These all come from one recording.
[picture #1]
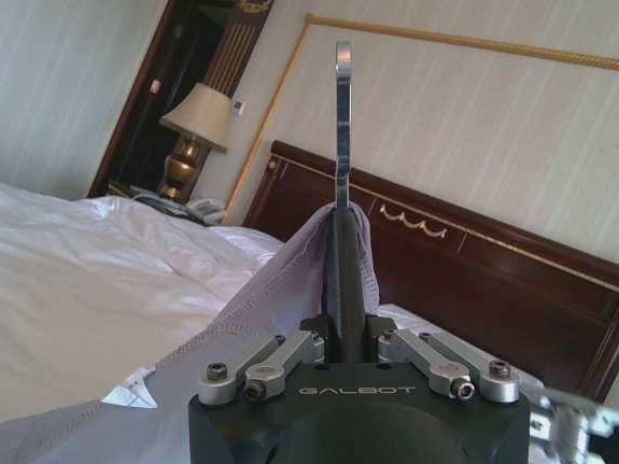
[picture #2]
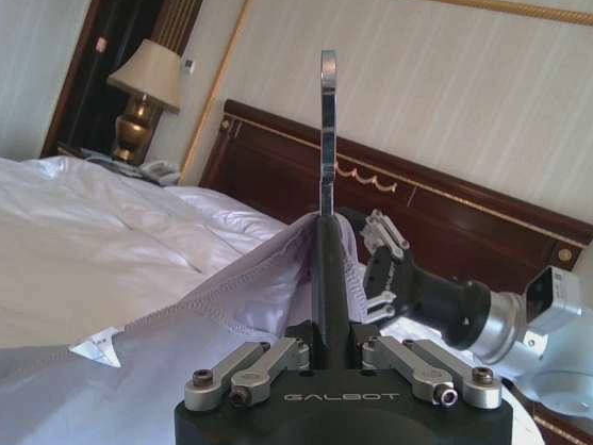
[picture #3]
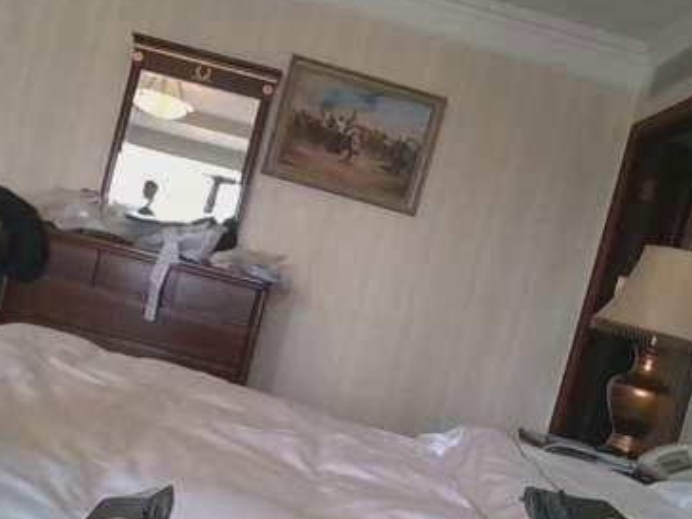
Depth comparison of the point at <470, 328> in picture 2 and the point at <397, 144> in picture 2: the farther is the point at <397, 144> in picture 2.
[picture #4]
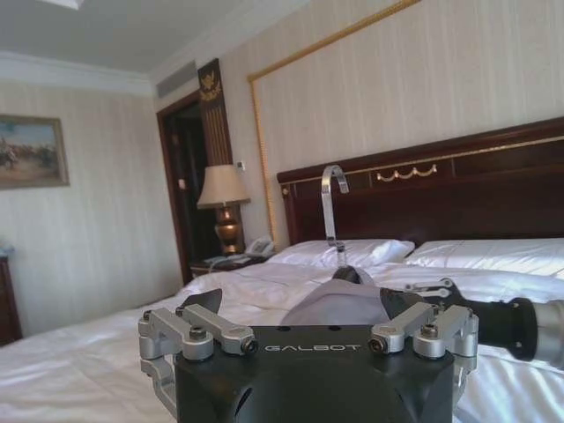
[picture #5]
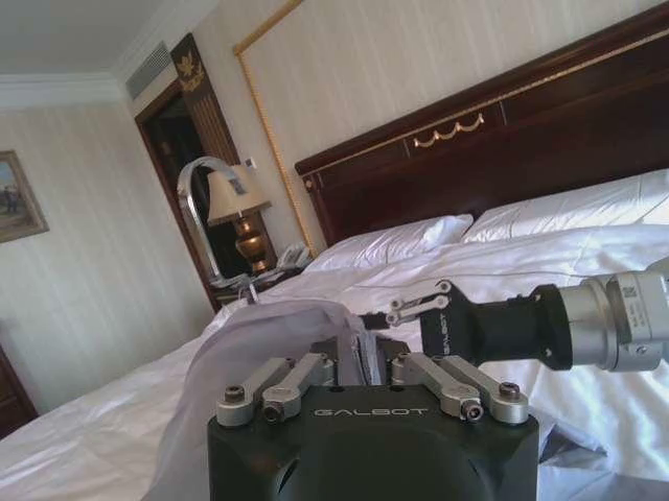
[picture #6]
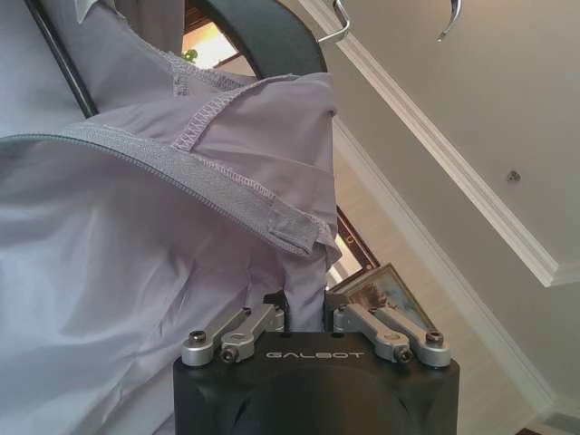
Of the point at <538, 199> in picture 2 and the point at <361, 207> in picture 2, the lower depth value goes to the point at <538, 199> in picture 2.
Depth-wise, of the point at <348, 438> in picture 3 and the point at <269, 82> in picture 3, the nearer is the point at <348, 438> in picture 3.
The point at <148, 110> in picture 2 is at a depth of 2.65 m.
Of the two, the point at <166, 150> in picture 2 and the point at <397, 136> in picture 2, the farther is the point at <166, 150> in picture 2.
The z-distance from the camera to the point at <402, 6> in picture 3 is 3.93 m.
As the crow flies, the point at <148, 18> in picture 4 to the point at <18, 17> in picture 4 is 0.86 m.
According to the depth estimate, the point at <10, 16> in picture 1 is 2.83 m from the camera.
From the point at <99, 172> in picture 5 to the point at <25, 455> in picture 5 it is 2.84 m.
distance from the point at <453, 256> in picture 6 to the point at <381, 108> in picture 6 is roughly 1.58 m
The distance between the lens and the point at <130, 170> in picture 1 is 3.68 m.
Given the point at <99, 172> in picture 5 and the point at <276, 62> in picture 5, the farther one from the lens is the point at <99, 172> in picture 5.
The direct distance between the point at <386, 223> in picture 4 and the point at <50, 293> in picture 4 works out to 2.93 m.
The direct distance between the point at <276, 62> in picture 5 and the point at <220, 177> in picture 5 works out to 0.79 m.
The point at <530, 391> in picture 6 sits 3.15 m from the camera.
